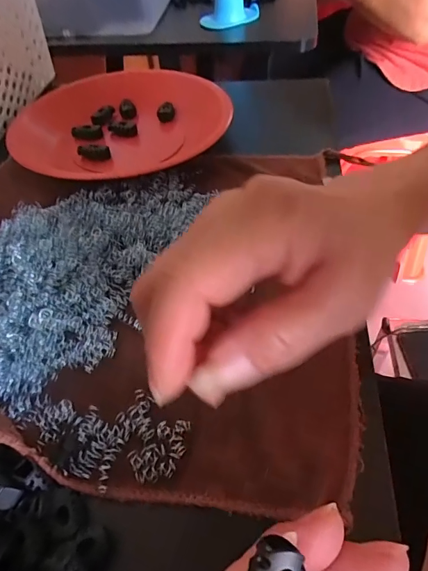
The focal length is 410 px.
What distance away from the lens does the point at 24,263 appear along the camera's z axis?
0.857 ft

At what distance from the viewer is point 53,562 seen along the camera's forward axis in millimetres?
164

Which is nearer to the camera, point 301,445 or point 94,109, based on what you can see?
point 301,445

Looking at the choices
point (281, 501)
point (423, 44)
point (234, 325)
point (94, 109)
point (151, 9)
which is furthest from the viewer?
point (423, 44)

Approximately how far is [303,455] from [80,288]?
16.3cm

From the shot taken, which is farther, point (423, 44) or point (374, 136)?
point (374, 136)

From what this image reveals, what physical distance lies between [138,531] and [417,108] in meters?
0.88

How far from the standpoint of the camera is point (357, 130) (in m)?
0.84

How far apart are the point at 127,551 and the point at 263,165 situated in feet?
0.96

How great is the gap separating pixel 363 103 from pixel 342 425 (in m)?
0.78

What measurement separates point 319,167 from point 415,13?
534 millimetres

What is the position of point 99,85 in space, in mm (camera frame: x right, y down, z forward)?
(-117, -205, 422)

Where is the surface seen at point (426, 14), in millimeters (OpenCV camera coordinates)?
(342, -435, 655)

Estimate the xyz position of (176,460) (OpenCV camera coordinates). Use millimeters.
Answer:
(-18, 85, 197)

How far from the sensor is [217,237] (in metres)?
0.14

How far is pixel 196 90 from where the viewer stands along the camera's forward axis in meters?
0.40

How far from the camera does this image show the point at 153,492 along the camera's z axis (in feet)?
0.62

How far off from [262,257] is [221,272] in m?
0.01

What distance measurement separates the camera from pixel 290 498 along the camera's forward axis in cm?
18.4

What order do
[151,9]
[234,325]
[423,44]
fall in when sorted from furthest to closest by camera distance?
[423,44] → [151,9] → [234,325]

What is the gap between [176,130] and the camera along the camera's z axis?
401 millimetres

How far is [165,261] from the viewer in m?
0.15

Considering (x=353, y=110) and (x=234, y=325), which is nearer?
(x=234, y=325)
